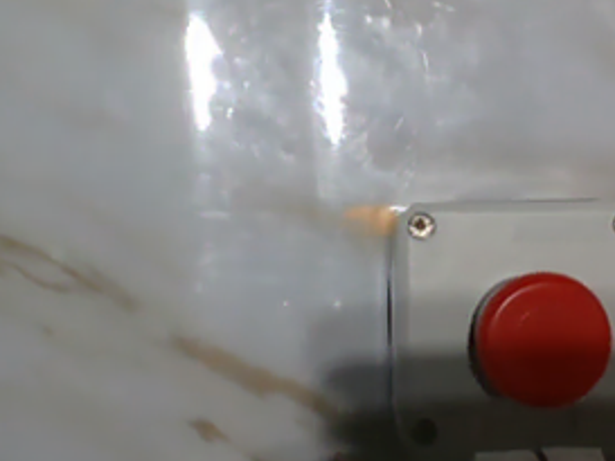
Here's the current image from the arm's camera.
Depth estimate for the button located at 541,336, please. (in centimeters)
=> 26.3cm, roughly.
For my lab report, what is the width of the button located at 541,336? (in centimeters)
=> The button located at 541,336: about 3.6cm.
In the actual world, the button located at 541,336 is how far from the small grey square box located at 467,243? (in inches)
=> 1.5in
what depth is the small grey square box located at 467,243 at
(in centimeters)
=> I'd estimate 28.8cm.
